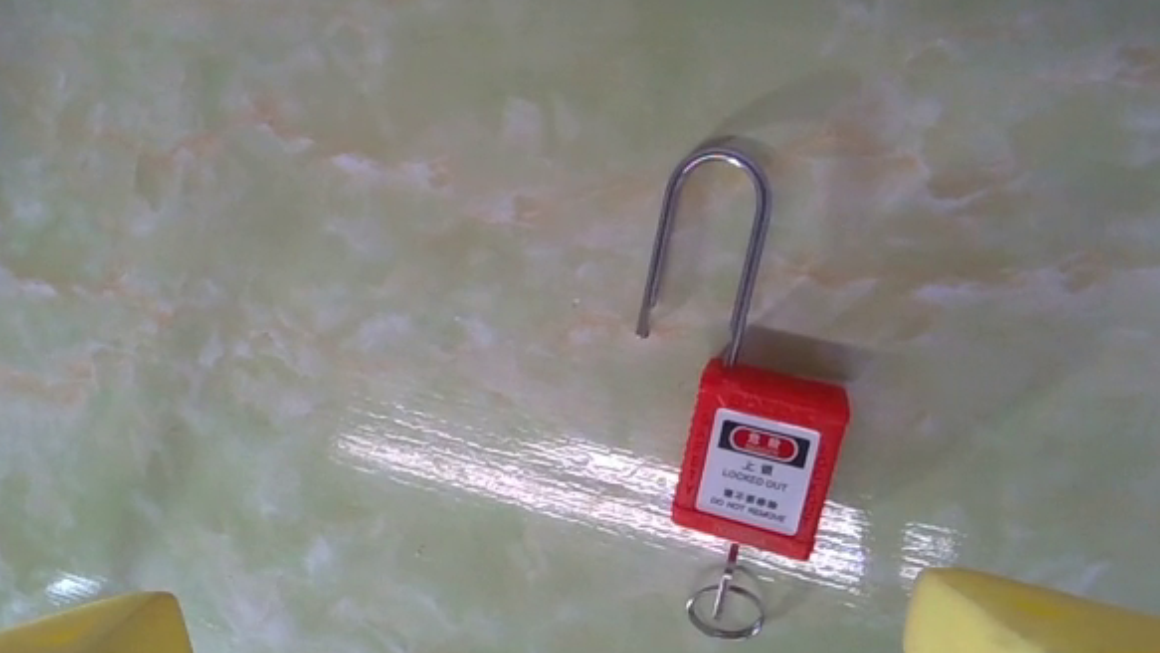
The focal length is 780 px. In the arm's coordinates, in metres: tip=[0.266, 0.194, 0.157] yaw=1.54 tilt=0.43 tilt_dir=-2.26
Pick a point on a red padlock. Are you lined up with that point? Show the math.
Red padlock: pixel (765, 442)
Where the gripper would land: (704, 363)
Error right in the image ≈ 0.017 m
Error up in the image ≈ -0.018 m
Image right, in the arm's axes = (cos(yaw), sin(yaw)) = (cos(1.54), sin(1.54)) = (0.031, 1.000)
Image up, in the arm's axes = (-sin(yaw), cos(yaw)) = (-1.000, 0.031)
Move = error right × image right + error up × image up = 0.017 × (0.031, 1.000) + (-0.018) × (-1.000, 0.031) = (0.019, 0.016) m
Goal = tip + move = (0.266, 0.194) + (0.019, 0.016) = (0.285, 0.210) m
Length of the move = √(0.019² + 0.016²) = 0.025 m
Lined up (within 0.02 m)? 0.025 ≥ 0.02, so no
